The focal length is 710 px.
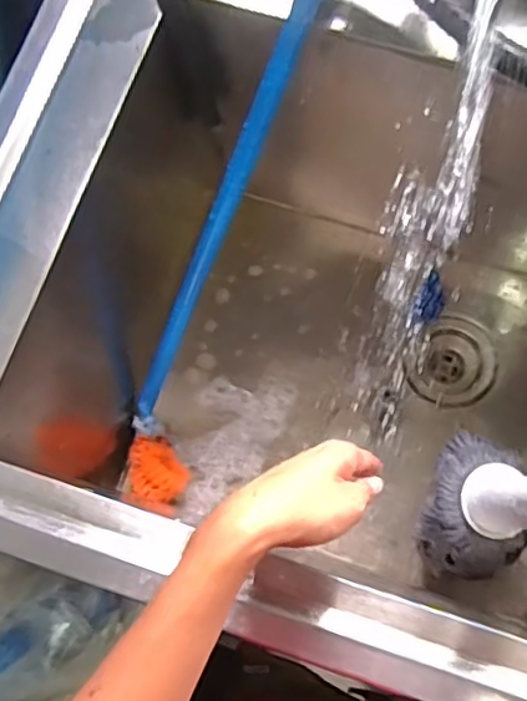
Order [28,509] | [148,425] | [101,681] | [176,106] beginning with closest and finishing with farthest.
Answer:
[101,681], [28,509], [176,106], [148,425]

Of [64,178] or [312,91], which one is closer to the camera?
[64,178]

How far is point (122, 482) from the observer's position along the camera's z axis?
84.7 cm

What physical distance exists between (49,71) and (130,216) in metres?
0.195

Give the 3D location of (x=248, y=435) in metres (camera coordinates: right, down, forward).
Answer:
(-0.017, 0.102, 0.852)

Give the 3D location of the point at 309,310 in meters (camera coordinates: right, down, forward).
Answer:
(0.058, -0.048, 0.874)

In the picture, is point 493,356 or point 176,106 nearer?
point 176,106

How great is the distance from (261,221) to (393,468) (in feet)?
1.156

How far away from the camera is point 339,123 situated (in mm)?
973

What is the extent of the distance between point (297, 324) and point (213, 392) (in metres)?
0.133

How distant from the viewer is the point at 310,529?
41.1 cm

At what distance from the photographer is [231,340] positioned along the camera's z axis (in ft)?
2.939

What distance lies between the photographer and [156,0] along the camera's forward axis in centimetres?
61.1

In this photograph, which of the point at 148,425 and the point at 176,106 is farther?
the point at 148,425

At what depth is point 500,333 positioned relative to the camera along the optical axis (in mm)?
872

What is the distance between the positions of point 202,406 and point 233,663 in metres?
0.299

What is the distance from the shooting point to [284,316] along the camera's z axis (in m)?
0.882

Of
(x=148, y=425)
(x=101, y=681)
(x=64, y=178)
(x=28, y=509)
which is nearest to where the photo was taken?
(x=101, y=681)

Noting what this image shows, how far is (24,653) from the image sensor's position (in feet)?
2.377

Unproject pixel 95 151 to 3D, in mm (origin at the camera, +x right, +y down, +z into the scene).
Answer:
(-135, -161, 594)

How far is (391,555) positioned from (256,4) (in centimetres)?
59.3

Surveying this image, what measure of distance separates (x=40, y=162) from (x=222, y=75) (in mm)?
223

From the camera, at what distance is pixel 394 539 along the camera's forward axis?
0.819 metres
